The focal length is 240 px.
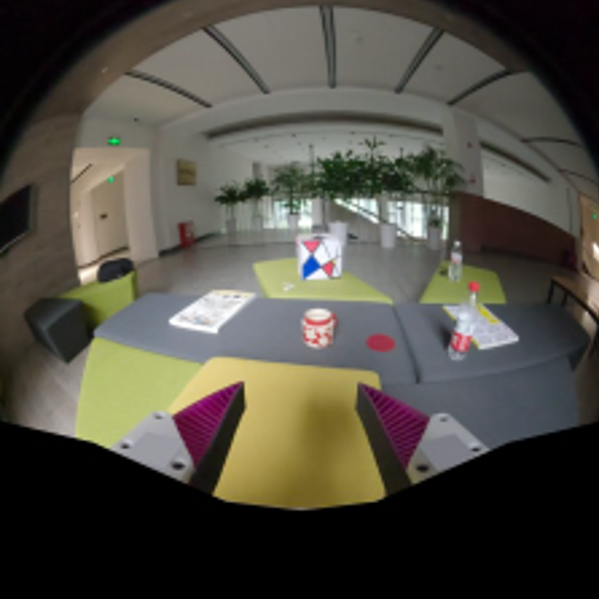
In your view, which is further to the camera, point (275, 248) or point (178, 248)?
point (178, 248)

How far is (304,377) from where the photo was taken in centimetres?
53.5

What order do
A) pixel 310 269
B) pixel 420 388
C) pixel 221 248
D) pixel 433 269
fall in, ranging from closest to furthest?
pixel 420 388, pixel 310 269, pixel 433 269, pixel 221 248

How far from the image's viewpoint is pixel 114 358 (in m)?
0.614

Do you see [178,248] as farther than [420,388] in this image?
Yes

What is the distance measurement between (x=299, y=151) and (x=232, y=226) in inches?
144.02

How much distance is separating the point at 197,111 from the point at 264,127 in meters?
2.214

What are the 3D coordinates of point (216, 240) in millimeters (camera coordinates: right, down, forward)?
(-2098, -1485, 5542)

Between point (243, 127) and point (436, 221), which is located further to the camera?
point (243, 127)

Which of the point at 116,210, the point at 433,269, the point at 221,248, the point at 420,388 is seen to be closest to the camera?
the point at 420,388

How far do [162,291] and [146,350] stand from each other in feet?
6.722

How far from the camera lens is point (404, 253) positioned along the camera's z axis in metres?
3.459

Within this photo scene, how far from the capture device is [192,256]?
4051 mm

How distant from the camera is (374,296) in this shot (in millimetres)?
1006

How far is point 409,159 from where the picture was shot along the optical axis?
3155 mm

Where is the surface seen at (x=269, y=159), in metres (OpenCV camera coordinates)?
(-1.063, -4.978, 7.285)

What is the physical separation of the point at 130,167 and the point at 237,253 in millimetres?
3361

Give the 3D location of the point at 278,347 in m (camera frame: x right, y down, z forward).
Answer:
(-0.064, 0.145, 0.695)

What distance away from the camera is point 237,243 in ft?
16.156

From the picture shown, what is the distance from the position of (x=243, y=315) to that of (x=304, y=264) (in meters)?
0.445

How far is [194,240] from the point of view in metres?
5.406

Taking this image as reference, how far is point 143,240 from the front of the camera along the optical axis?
4.084 m

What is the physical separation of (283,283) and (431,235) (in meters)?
3.707
